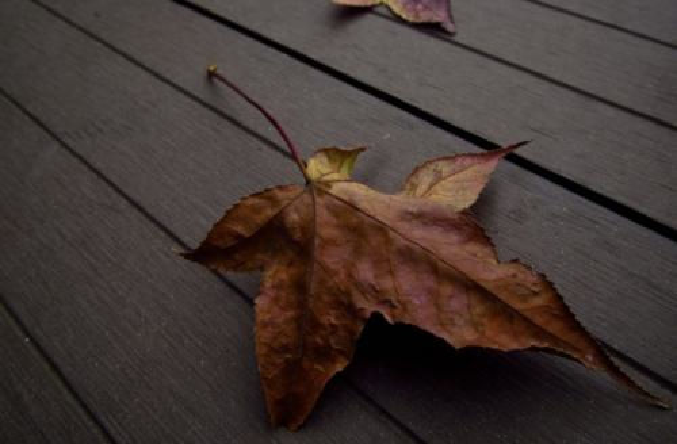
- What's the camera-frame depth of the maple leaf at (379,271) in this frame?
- 6.3in
